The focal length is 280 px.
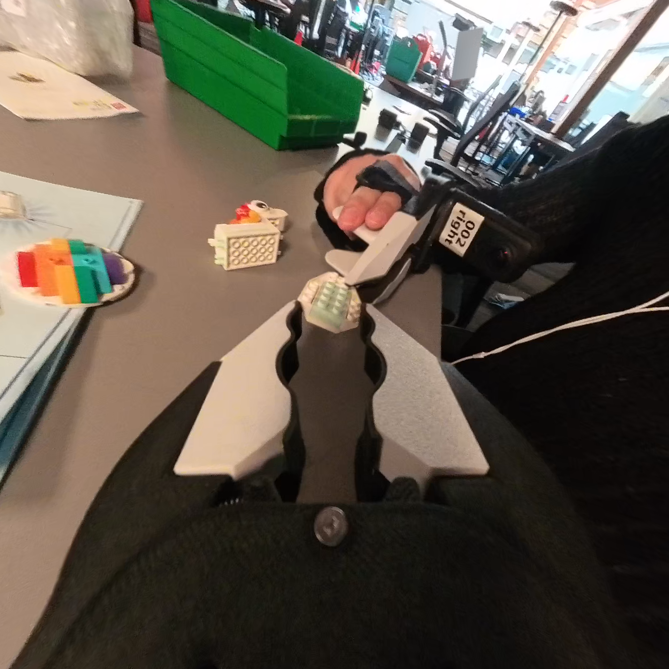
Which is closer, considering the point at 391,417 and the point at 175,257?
the point at 391,417

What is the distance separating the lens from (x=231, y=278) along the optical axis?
0.778ft

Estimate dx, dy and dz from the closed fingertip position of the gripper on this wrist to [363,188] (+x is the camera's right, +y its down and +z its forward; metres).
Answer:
(0.021, -0.090, 0.049)

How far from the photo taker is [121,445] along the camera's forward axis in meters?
0.140

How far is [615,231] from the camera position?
0.746ft

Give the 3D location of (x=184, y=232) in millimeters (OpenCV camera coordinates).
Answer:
(-137, -93, 255)

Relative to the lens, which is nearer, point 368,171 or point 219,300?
point 368,171

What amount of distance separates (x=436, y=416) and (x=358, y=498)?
11.1cm

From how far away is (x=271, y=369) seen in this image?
91mm

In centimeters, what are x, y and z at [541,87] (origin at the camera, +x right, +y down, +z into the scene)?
(332.0, -395.6, 449.2)

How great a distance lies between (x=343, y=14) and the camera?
4.374m

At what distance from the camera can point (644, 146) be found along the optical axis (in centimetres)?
23.5

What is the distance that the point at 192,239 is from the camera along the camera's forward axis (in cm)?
25.2

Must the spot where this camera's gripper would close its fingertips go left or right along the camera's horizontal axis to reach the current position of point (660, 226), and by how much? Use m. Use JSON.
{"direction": "right", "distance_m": 0.228}

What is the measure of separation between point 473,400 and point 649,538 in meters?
0.125

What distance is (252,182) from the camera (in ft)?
1.165

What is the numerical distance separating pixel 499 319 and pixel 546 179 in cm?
16.5

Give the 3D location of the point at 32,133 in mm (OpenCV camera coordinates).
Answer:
(-297, -198, 276)

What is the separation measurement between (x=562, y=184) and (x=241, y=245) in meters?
0.323

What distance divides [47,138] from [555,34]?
22.837 ft

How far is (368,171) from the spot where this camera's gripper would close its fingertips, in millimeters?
112

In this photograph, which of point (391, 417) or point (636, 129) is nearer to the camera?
point (391, 417)

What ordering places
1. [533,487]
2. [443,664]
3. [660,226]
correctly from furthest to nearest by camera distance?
[660,226] → [533,487] → [443,664]

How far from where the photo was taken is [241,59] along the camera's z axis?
0.386 meters

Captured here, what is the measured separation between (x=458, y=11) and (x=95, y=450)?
22.888ft

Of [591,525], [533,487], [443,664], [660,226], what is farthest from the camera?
[660,226]

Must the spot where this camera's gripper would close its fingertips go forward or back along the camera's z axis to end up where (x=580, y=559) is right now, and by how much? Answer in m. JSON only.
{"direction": "back", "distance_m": 0.102}
